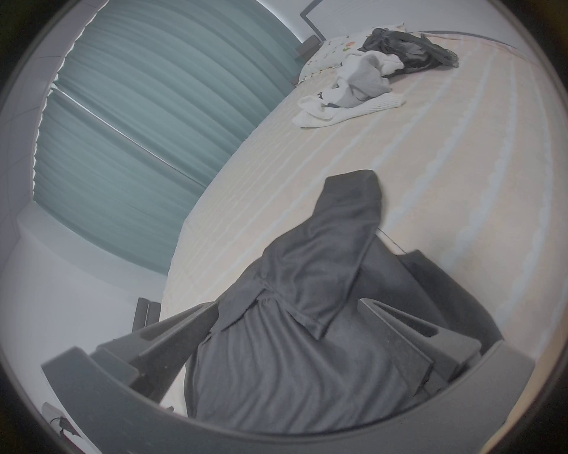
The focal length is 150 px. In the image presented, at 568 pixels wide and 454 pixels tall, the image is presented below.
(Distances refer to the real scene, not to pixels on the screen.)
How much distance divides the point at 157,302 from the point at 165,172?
68.27 inches

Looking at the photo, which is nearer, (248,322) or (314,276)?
(314,276)

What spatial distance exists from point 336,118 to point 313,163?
0.481 ft

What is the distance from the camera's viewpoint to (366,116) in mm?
257

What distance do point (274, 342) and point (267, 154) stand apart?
548 millimetres

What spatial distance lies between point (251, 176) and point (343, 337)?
53.0 centimetres

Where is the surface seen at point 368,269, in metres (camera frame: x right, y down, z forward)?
(0.089, 0.044, 0.145)

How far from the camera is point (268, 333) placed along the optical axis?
0.624ft

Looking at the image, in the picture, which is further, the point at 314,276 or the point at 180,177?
the point at 180,177

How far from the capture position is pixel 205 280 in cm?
40.9

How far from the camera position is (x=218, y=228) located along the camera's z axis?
52.3 centimetres

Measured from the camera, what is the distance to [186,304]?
44.3 cm

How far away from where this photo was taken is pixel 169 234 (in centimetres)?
165.6

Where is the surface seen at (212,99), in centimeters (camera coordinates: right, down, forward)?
(-61.5, -110.4, 101.2)

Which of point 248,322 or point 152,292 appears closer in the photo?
point 248,322

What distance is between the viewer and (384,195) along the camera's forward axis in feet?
0.570

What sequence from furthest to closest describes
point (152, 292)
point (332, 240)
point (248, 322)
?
point (152, 292) → point (248, 322) → point (332, 240)

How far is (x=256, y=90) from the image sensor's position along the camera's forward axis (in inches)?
42.27

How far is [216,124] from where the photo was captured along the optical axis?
115.8cm

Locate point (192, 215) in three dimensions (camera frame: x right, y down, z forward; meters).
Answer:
(-0.721, -0.092, 1.103)

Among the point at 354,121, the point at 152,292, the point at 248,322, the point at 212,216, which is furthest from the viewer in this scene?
the point at 152,292

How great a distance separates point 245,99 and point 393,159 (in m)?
1.477

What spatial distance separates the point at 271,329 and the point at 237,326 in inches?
3.36
